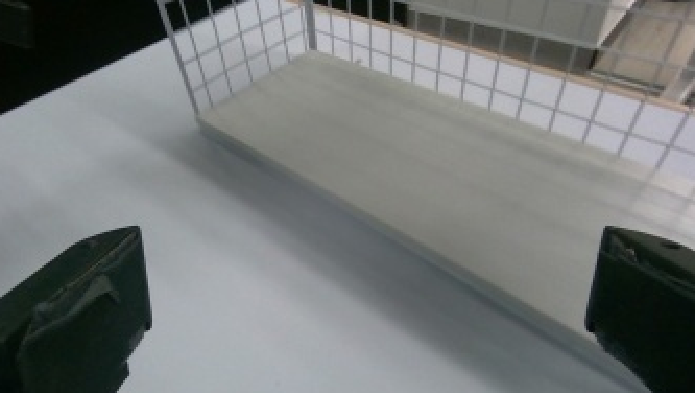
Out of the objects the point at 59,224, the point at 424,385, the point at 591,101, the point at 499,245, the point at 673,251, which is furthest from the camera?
the point at 591,101

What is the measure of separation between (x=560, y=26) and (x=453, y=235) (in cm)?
159.8

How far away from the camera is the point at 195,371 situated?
248 millimetres

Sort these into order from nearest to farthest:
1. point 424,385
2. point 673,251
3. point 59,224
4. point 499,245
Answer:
1. point 673,251
2. point 424,385
3. point 499,245
4. point 59,224

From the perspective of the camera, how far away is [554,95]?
405 millimetres

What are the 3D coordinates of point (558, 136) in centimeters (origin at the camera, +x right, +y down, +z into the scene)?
(15.9, -4.5, 35.1)

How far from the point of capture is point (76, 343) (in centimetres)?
6.1

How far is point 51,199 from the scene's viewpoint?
36.0cm

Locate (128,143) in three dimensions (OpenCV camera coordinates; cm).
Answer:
(-20.2, -4.9, 41.1)

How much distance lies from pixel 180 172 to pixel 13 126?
0.22m

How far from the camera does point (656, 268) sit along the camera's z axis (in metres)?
0.08

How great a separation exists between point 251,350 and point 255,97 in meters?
0.25

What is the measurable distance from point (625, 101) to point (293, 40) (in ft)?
1.12

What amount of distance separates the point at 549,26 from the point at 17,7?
170.9cm

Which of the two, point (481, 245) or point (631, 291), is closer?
point (631, 291)

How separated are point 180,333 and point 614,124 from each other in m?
0.36

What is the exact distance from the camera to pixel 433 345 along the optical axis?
252mm

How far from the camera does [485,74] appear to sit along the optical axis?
439mm

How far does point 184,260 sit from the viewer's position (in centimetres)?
30.7

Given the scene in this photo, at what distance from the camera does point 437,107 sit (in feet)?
1.28

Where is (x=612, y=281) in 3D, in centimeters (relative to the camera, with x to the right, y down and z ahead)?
(4.9, 1.6, 8.5)

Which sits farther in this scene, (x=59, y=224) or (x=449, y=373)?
(x=59, y=224)

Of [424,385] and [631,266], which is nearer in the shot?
[631,266]
